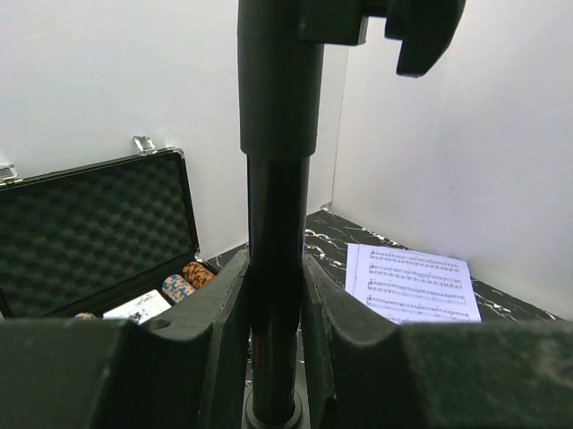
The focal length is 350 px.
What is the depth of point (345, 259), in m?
0.723
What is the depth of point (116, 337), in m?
0.033
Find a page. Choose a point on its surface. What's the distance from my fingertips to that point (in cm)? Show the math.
Where the fingertips would meet: at (275, 260), depth ~ 14.9 cm
Page: at (408, 286), depth ~ 64.3 cm
Forward = object depth - fingertip depth = 64.3 - 14.9 = 49.4 cm
Right of the fingertips ~ 23.9 cm
Down from the fingertips ~ 10.9 cm
Total distance = sqrt(forward**2 + right**2 + down**2) = sqrt(49.4**2 + 23.9**2 + 10.9**2) = 55.9 cm
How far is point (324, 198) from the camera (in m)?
0.926
